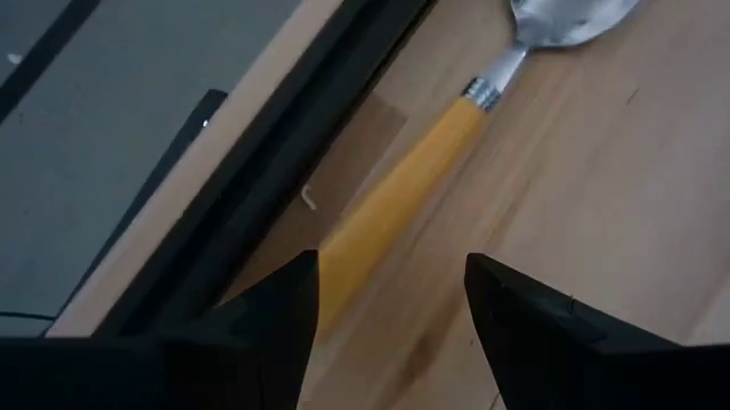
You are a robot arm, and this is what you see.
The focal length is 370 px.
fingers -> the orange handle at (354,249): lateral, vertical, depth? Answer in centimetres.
1.4 cm left, then 1.0 cm up, then 0.5 cm back
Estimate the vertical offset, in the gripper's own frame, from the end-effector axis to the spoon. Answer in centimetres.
7.0 cm up
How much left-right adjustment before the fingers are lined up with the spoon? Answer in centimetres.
4.7 cm right
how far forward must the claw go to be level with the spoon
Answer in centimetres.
2.5 cm
